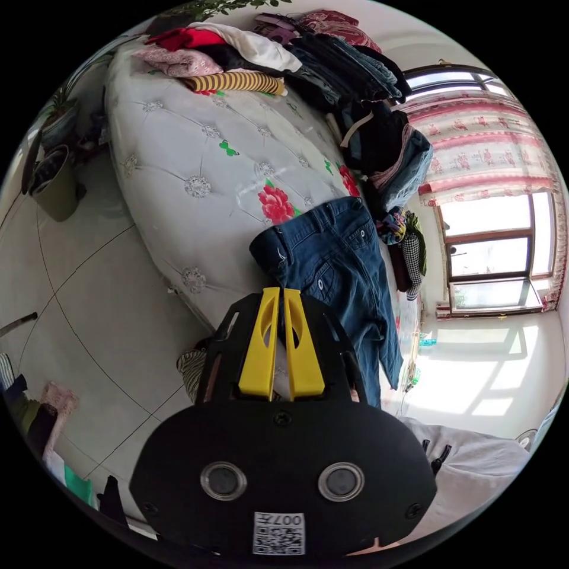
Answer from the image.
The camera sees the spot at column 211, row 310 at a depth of 18.7 centimetres.
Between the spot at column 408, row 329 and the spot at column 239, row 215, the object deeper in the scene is the spot at column 408, row 329.
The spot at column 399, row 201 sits 52.5 centimetres from the camera.
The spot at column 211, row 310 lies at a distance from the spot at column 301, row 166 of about 33.1 centimetres.
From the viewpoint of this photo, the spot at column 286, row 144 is 27.4 centimetres away.
